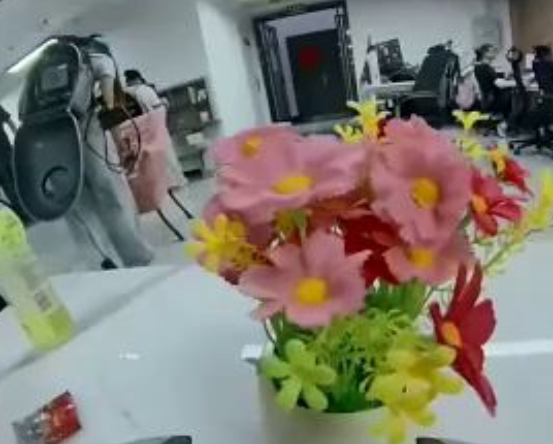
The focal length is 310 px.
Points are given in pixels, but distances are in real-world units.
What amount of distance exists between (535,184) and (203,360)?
2459 mm

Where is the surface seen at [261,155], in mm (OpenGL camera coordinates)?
(-6, 25, -120)

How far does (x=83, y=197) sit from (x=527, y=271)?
1647 mm

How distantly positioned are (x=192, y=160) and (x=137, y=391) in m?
4.158

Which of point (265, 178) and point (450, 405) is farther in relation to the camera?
point (450, 405)

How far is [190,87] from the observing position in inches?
162.63

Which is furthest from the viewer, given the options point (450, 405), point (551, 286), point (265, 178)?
point (551, 286)

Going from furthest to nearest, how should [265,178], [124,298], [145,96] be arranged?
[145,96] > [124,298] > [265,178]

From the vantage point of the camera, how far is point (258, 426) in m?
0.189

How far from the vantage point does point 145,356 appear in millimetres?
290

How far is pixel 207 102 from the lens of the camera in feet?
13.620

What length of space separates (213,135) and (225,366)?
4.362 metres

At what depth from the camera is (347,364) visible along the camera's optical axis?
118 millimetres

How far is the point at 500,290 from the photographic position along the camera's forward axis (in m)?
0.271

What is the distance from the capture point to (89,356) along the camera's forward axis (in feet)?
1.012

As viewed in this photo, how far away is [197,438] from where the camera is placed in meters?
0.187

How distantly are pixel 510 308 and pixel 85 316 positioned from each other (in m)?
0.526

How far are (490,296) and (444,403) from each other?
14.7 centimetres

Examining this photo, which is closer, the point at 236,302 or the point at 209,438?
the point at 209,438

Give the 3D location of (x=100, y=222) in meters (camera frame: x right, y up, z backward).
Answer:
(-0.876, 0.025, -1.474)

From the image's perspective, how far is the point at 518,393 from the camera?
0.160 metres

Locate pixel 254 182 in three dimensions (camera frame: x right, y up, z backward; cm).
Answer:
(-0.8, 1.4, -11.0)
